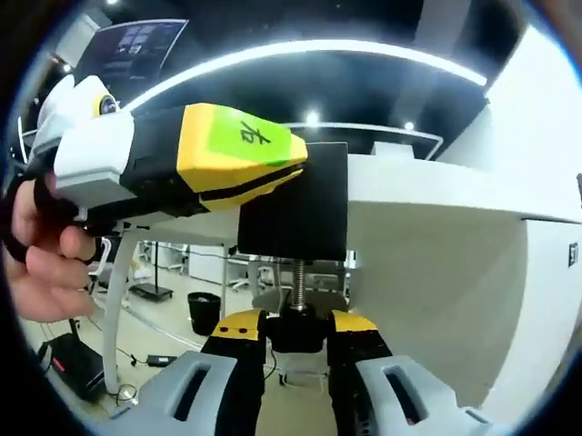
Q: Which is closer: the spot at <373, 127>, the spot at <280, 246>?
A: The spot at <280, 246>.
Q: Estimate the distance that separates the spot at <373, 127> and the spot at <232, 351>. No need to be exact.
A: 3.3m.
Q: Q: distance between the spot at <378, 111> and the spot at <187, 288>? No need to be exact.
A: 3.8m.
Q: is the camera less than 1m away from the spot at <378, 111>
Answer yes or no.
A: No.
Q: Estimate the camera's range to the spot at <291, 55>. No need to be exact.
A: 1.8m.
